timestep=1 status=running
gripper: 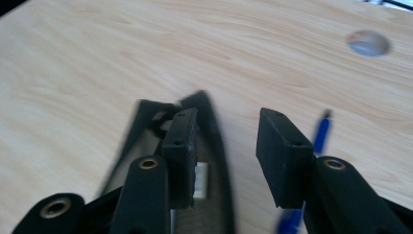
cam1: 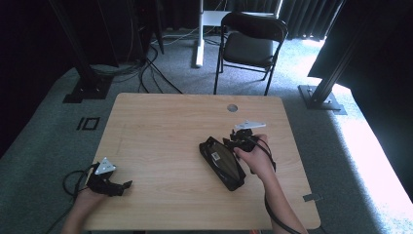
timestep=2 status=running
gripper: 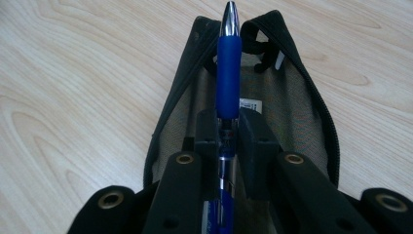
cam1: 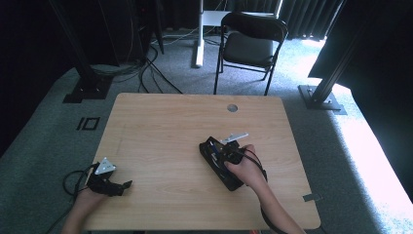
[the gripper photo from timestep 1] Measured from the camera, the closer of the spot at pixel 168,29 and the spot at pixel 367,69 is the spot at pixel 367,69.
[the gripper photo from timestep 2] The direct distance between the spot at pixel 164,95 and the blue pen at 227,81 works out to 4.4 inches.
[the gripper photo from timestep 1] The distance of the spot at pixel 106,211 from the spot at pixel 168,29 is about 12.6 inches.
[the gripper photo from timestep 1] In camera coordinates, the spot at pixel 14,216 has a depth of 8.3 inches.
